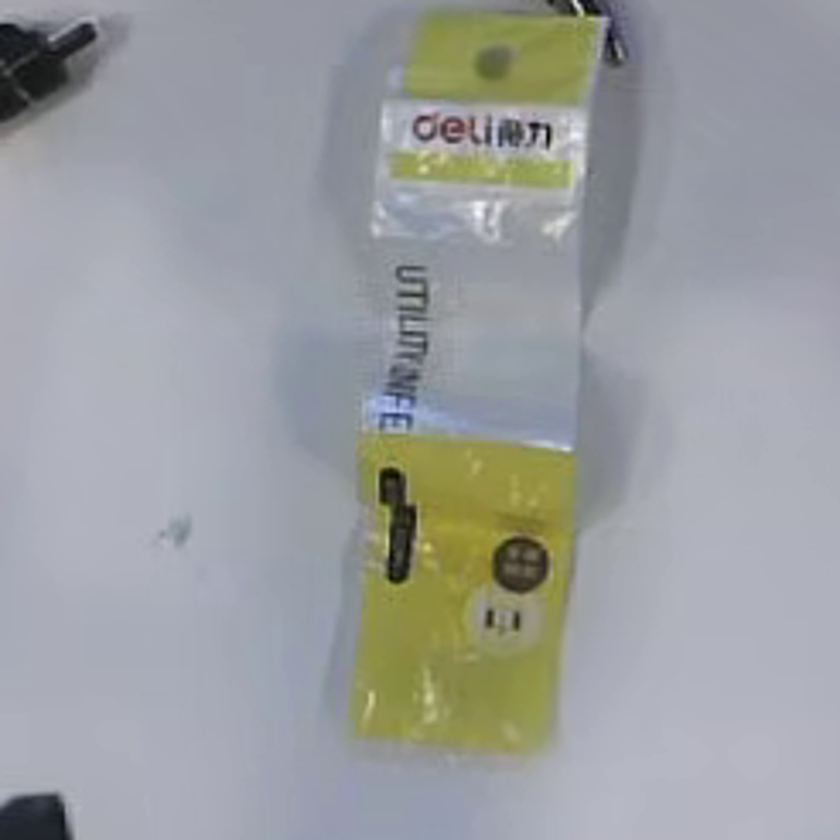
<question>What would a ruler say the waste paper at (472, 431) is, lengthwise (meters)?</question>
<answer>Probably 0.139 meters.</answer>
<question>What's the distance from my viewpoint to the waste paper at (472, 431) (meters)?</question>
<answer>Close to 0.301 meters.</answer>
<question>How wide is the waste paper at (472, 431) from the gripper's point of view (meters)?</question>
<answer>Looks like 0.036 meters.</answer>
